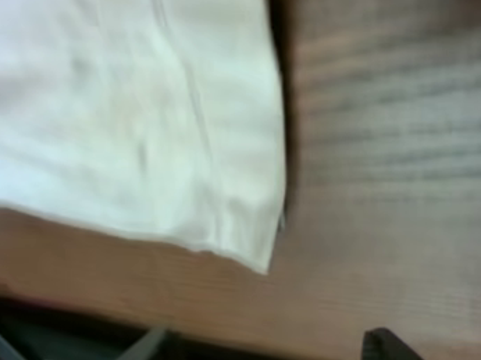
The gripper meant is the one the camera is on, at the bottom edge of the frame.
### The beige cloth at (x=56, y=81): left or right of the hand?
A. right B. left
B. left

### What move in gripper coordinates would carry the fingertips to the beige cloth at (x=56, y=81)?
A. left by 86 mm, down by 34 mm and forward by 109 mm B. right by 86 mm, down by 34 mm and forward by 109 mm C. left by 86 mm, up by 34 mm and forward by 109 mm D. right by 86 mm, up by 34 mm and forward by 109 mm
C. left by 86 mm, up by 34 mm and forward by 109 mm

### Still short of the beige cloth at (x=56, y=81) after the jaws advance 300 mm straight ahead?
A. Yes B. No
B. No

